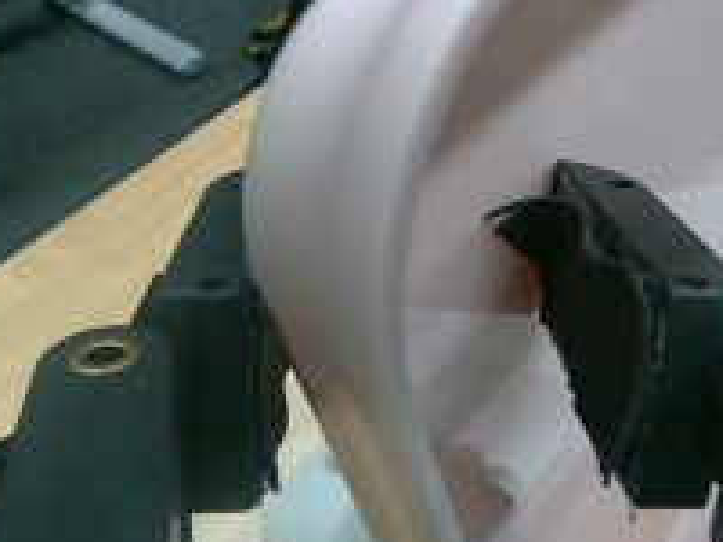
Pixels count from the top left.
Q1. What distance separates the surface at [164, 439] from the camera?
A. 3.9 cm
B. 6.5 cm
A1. B

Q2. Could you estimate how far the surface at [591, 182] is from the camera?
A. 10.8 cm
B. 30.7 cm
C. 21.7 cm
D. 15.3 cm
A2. A

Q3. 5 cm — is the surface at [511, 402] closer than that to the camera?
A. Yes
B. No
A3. B

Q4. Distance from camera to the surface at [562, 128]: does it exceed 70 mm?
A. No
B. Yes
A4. B

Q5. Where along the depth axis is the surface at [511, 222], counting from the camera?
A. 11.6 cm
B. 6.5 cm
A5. A

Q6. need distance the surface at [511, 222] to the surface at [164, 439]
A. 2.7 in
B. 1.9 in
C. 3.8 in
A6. A

